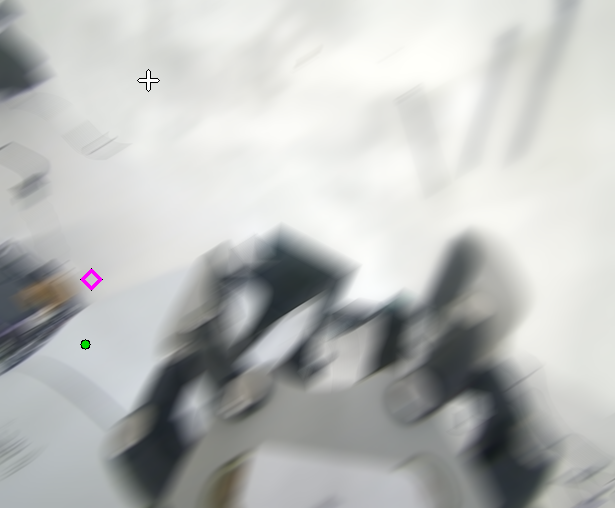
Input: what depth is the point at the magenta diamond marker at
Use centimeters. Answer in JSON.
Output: {"result_cm": 304.5}
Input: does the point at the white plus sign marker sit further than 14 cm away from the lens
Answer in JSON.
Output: {"result": true}
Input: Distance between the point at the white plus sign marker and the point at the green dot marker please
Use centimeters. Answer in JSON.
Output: {"result_cm": 31.7}
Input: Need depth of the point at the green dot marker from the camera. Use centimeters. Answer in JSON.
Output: {"result_cm": 27.0}
